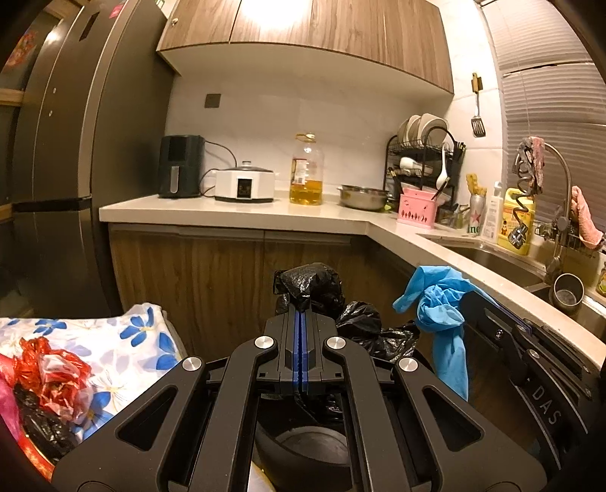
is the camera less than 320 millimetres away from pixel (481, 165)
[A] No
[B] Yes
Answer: A
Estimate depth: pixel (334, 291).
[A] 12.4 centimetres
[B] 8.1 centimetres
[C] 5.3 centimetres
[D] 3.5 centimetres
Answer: A
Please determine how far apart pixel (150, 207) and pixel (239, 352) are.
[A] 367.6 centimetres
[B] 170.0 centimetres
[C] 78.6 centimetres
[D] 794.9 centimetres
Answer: C
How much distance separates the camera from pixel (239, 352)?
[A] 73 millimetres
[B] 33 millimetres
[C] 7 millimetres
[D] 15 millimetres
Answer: A
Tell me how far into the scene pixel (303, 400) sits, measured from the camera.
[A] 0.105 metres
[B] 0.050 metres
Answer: A
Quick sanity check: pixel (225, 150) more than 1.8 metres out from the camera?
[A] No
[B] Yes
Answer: A
